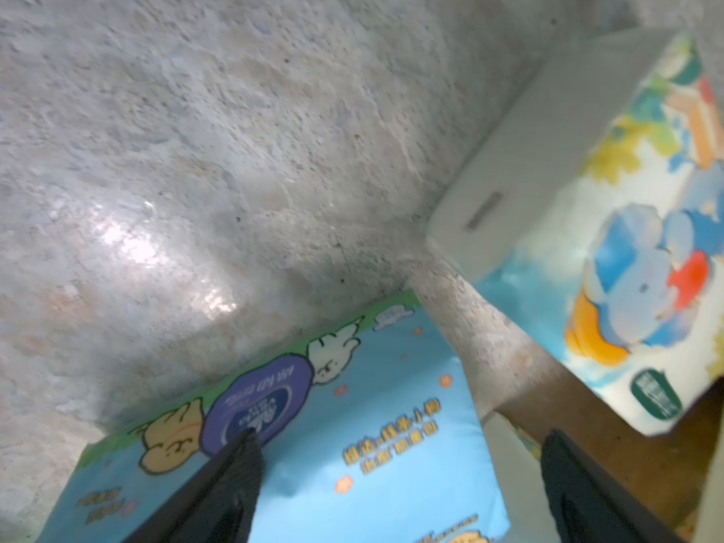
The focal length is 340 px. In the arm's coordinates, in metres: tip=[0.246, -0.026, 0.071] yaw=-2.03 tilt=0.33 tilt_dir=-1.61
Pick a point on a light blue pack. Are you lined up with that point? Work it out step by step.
Light blue pack: at (355, 406)
Going straight down, the gripper lands at: (386, 396)
Offset right in the picture ≈ -0.011 m
Offset up in the picture ≈ -0.003 m
Picture right, in the arm's axes = (cos(yaw), sin(yaw)) = (cos(-2.03), sin(-2.03)) = (-0.443, -0.896)
Picture up, in the arm's axes = (-sin(yaw), cos(yaw)) = (0.896, -0.443)
Move = offset right · picture right + offset up · picture up = -0.011 · (-0.443, -0.896) + (-0.003) · (0.896, -0.443) = (0.002, 0.011) m
New position = tip + move = (0.246, -0.026) + (0.002, 0.011) = (0.248, -0.015) m
Distance to move = √(0.002² + 0.011²) = 0.011 m
Lined up (within 0.02 m)? 0.011 < 0.02, so yes
